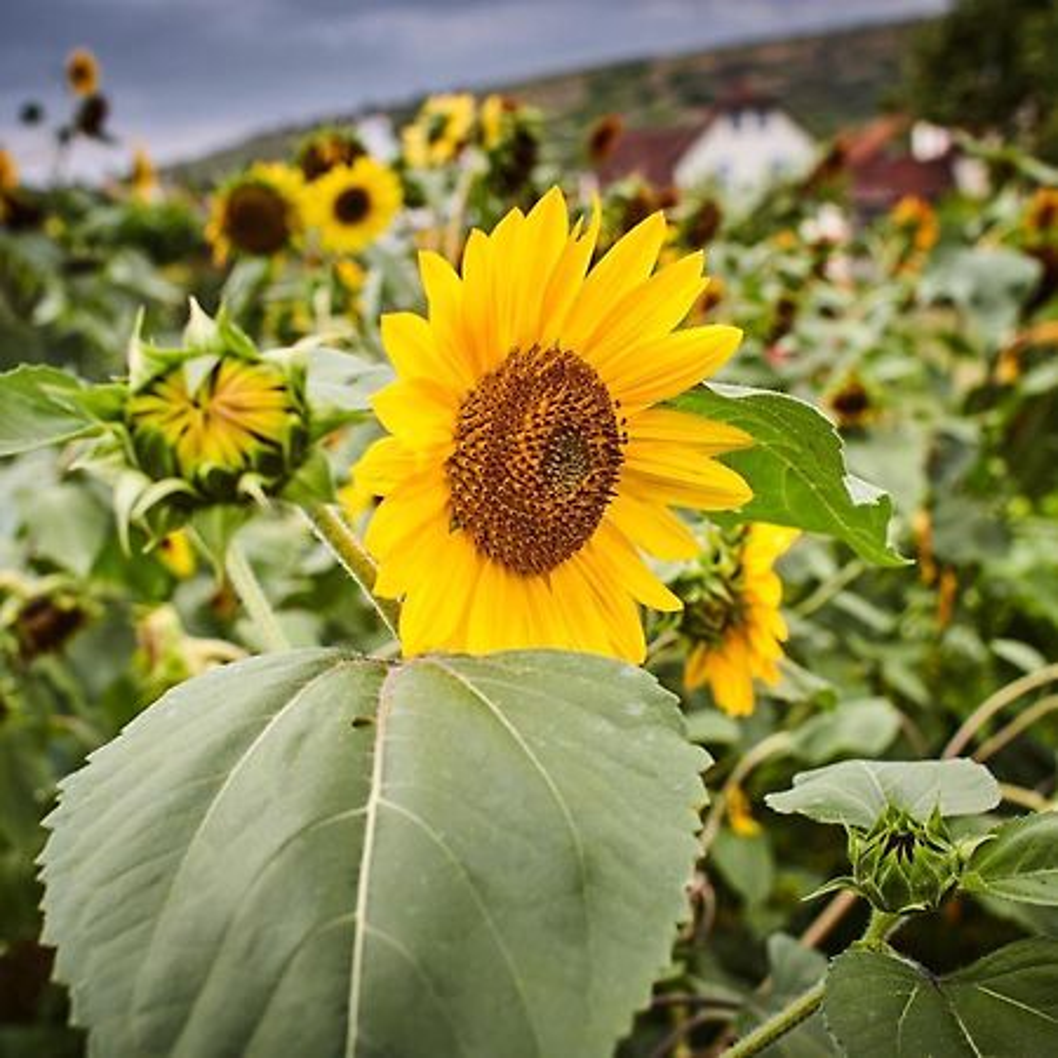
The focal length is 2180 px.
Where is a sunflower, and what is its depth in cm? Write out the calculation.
Location: (541, 438)
Edge pixels: (490, 650), (598, 222)
Span in the image = √((598 − 490)² + (650 − 222)²) = 441 px
Real span ≈ 16.5 cm
Distance = focal length × real span ÷ span in the image = 2180 × 16.5 ÷ 441 = 81.6 cm
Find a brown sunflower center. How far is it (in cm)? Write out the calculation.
Location: (534, 459)
Edge pixels: (513, 570), (558, 349)
Span in the image = √((558 − 513)² + (570 − 349)²) = 226 px
Real span ≈ 8.5 cm
Distance = focal length × real span ÷ span in the image = 2180 × 8.5 ÷ 226 = 82.0 cm
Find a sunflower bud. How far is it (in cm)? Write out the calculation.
Location: (215, 414)
Edge pixels: (135, 342), (285, 478)
Span in the image = √((285 − 135)² + (478 − 342)²) = 202 px
Real span ≈ 7.1 cm
Distance = focal length × real span ÷ span in the image = 2180 × 7.1 ÷ 202 = 76.6 cm
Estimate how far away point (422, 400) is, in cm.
78.0
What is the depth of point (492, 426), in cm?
81.7
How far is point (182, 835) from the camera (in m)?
0.66
